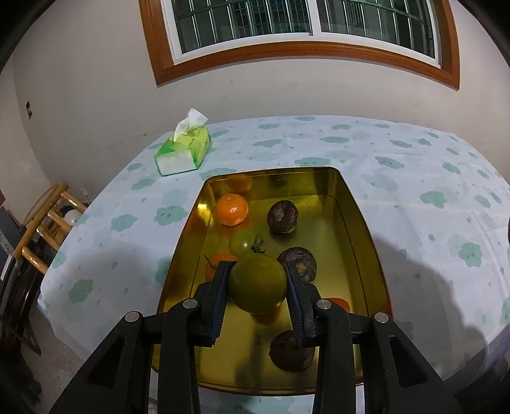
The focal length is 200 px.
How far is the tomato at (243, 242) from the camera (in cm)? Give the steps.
Real span ~ 3.4 cm
Edges: (228, 246), (261, 239)
Apparent span = sqrt((261 - 228)**2 + (246 - 239)**2) = 34 px
Depth = focal length * real span / apparent span = 200 * 3.4 / 34 = 20.0 cm
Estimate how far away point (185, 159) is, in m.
0.370
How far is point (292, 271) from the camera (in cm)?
10.5
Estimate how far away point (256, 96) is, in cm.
72.5
